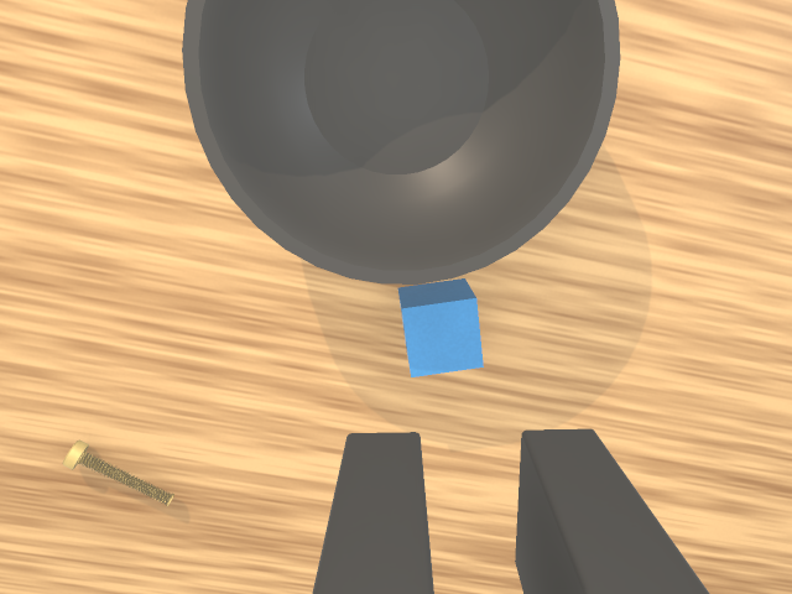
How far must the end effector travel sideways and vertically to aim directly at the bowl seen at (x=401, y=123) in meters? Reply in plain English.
Shift 0.008 meters to the left and 0.048 meters up.

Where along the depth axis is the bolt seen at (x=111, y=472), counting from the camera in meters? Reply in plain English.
Depth: 0.172 meters.

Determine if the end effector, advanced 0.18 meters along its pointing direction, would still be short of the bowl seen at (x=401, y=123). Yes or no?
no

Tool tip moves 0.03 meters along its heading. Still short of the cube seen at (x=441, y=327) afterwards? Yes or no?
yes

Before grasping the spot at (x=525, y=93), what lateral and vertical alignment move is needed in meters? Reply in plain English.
Slide 0.020 meters to the right and 0.055 meters up.

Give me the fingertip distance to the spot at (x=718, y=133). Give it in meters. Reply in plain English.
Close to 0.123 meters.

